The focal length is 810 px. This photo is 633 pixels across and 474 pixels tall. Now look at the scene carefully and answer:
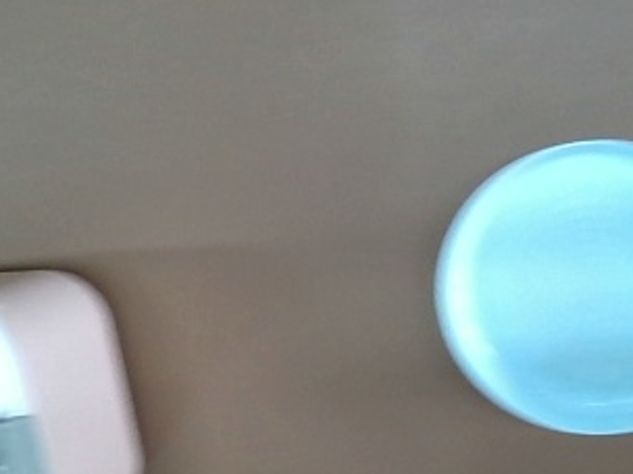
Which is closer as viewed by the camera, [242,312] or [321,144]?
[321,144]

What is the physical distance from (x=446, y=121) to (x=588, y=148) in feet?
0.29

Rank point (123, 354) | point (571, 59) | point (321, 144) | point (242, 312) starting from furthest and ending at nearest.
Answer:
point (123, 354) → point (242, 312) → point (321, 144) → point (571, 59)

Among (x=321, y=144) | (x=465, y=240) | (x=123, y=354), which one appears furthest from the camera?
(x=123, y=354)

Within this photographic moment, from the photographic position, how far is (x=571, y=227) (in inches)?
19.24

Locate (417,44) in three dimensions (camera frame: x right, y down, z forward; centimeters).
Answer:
(6.2, -11.7, 50.6)

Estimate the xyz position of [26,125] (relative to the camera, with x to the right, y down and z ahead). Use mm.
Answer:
(-213, -80, 616)

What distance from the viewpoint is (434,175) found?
1.697 feet

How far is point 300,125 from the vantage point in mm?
542

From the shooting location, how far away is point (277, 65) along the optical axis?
540 mm

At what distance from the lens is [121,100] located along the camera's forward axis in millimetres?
584

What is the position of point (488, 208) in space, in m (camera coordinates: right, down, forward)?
(0.107, -0.017, 0.500)

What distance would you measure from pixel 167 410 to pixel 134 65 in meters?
0.26

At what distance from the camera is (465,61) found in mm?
498

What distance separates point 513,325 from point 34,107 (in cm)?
37.7

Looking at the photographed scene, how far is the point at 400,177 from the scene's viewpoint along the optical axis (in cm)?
52.5

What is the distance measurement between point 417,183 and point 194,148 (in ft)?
0.52

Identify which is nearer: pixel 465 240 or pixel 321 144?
pixel 465 240

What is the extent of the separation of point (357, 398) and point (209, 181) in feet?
0.60

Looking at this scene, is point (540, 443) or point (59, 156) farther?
point (59, 156)

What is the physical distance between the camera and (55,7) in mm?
588

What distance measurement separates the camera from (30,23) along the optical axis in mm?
598

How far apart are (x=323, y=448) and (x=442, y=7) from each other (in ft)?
1.03
